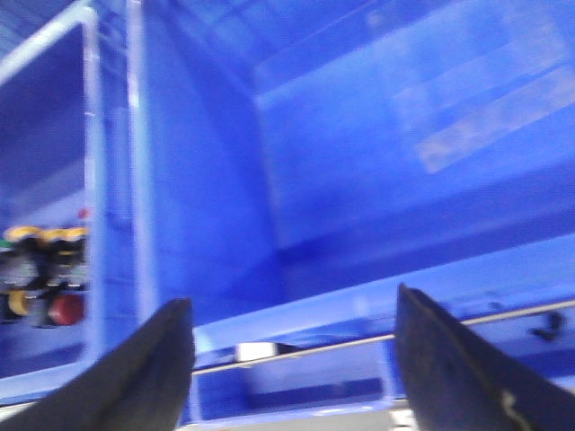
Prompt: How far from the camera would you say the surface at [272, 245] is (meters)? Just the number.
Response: 0.414

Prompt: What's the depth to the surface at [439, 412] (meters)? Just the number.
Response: 0.089

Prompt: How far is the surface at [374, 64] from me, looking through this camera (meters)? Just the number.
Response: 0.414

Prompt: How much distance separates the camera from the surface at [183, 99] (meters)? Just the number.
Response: 0.374

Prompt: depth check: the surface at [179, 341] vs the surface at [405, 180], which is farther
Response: surface at [405, 180]

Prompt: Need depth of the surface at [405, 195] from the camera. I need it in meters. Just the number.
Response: 0.368

